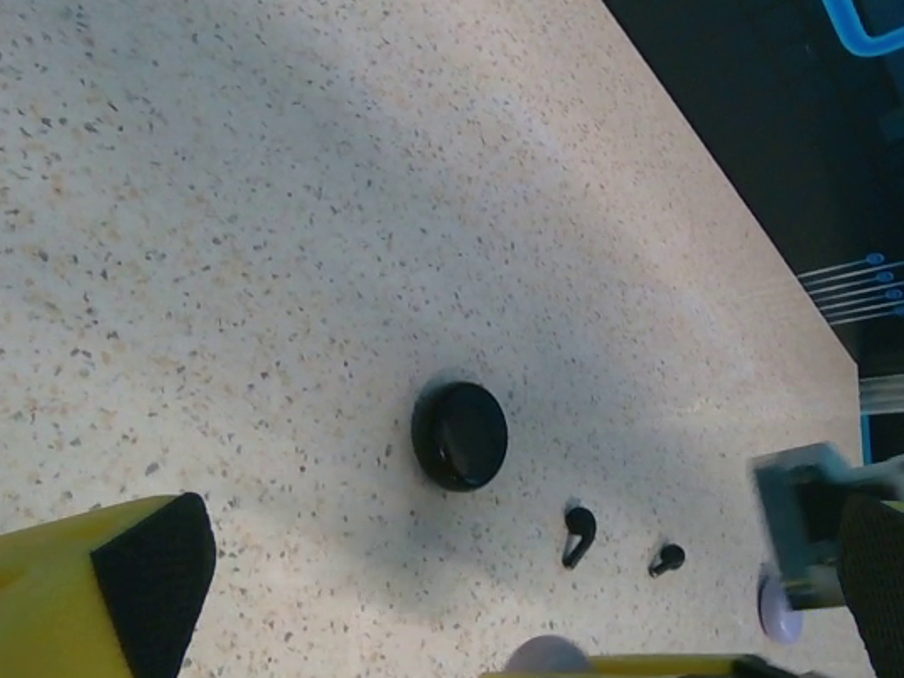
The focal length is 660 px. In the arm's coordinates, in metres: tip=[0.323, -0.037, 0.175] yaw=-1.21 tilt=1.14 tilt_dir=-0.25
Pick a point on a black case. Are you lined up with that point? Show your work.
Black case: at (462, 435)
Spot straight below the gripper: (92, 529)
Gap right in the picture ≈ 0.132 m
Gap up in the picture ≈ 0.041 m
Picture right, in the arm's axes = (cos(yaw), sin(yaw)) = (cos(-1.21), sin(-1.21)) = (0.353, -0.936)
Picture up, in the arm's axes = (-sin(yaw), cos(yaw)) = (0.936, 0.353)
Move = gap right · picture right + gap up · picture up = 0.132 · (0.353, -0.936) + 0.041 · (0.936, 0.353) = (0.085, -0.109) m
New position = tip + move = (0.323, -0.037) + (0.085, -0.109) = (0.408, -0.146) m
Length of the move = √(0.085² + (-0.109)²) = 0.138 m
Lined up (within 0.02 m)? 0.138 ≥ 0.02, so no
